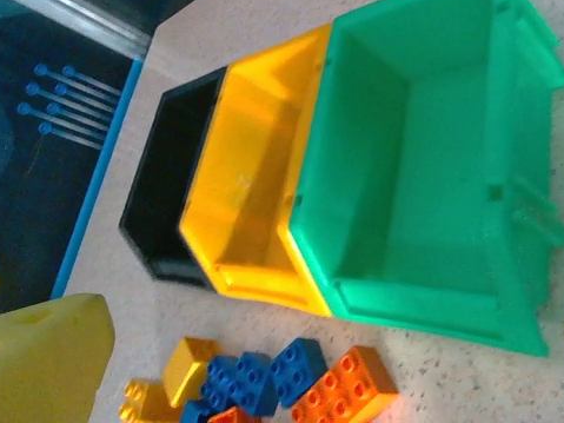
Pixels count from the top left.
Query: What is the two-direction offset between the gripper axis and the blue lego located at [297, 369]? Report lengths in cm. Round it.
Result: 2 to the left / 18 down
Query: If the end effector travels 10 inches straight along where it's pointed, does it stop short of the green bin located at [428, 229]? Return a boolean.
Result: false
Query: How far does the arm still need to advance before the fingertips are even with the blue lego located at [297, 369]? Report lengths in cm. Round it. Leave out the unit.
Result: 13
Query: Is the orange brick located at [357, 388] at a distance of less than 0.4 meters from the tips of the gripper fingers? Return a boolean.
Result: true
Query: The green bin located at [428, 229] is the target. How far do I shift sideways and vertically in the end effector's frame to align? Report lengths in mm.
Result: 56 to the right / 97 down
